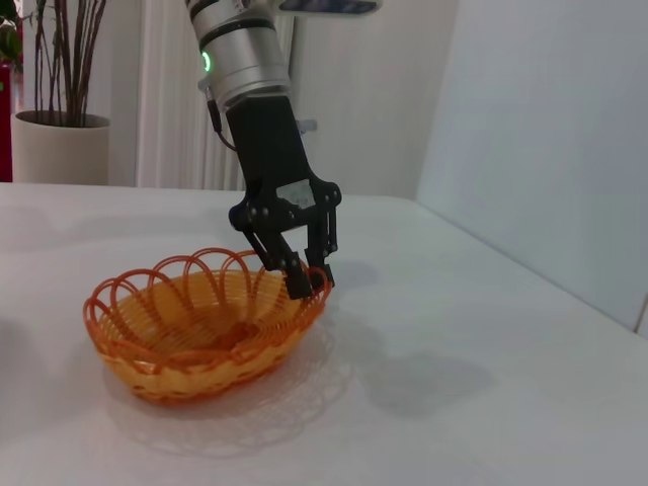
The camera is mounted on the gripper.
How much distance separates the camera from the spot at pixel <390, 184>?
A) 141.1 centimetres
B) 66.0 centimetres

A

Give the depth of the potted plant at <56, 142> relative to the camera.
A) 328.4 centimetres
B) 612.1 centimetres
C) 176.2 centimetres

C

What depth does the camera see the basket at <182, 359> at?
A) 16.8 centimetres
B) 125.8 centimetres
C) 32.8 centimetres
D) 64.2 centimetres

C

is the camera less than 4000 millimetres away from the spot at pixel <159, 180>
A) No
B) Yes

B

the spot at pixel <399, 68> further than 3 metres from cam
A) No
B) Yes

A

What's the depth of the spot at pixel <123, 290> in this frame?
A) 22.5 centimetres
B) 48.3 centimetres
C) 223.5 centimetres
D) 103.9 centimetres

B

